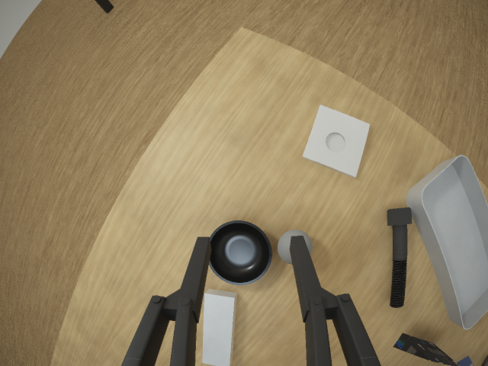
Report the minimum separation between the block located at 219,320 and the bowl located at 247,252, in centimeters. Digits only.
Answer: 1.7
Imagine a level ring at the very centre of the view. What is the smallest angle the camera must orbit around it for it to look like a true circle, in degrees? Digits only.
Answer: 12
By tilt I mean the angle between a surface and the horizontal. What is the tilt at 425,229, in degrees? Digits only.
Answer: 90
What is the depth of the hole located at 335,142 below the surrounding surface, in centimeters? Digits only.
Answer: 0.5
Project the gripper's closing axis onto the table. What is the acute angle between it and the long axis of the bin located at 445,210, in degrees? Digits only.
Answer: 61
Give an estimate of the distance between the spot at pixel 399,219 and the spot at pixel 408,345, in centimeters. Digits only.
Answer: 17.7
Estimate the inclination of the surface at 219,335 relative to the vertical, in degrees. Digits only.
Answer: 90
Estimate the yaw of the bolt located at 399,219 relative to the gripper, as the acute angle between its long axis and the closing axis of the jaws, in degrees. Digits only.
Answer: 88
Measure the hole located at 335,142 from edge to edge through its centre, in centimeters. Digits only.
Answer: 2.6
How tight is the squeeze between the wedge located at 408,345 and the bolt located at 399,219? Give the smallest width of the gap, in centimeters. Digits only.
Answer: 5.8
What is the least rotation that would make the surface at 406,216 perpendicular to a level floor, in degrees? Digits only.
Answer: 90
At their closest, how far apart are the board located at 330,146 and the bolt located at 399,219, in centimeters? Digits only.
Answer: 5.7
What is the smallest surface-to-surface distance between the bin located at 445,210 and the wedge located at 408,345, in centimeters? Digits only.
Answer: 4.3
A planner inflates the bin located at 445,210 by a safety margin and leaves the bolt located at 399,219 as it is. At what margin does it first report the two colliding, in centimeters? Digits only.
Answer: 0.5
